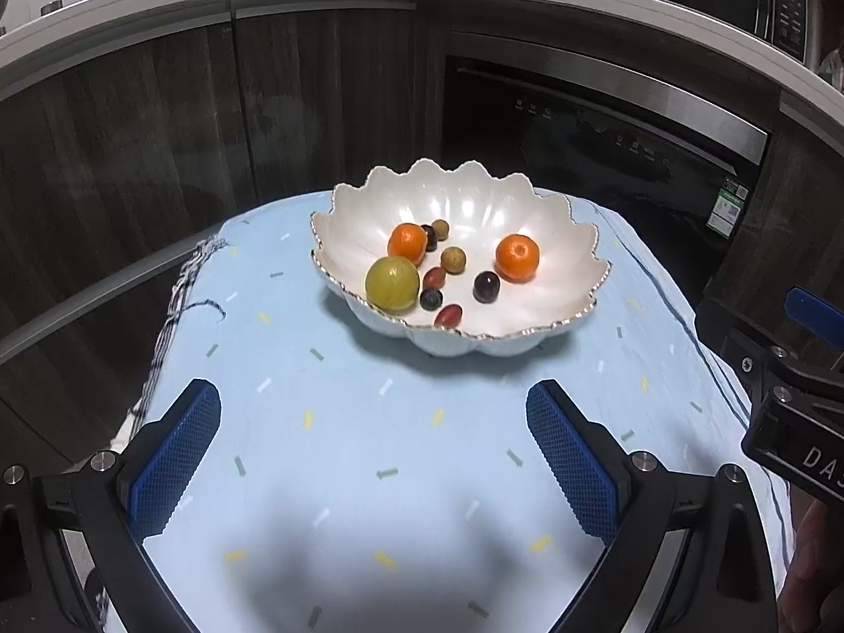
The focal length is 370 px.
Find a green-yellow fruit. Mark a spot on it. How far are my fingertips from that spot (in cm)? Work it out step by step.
Where the fingertips would meet: at (372, 374), depth ≈ 13.1 cm
Green-yellow fruit: at (393, 281), depth ≈ 31.5 cm
Ahead = object depth - fingertip depth = 31.5 - 13.1 = 18.4 cm
Right of the fingertips ≈ 1.7 cm
Down from the fingertips ≈ -3.1 cm
Distance = √(ahead² + right² + down²) = √(18.4² + 1.7² + (-3.1)²) = 18.7 cm
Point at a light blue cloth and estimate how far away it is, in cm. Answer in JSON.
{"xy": [321, 550], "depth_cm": 18.4}
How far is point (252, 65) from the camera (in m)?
0.455
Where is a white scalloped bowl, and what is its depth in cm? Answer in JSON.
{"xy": [480, 206], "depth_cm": 43.4}
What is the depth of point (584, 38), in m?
0.412
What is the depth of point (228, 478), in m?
0.219
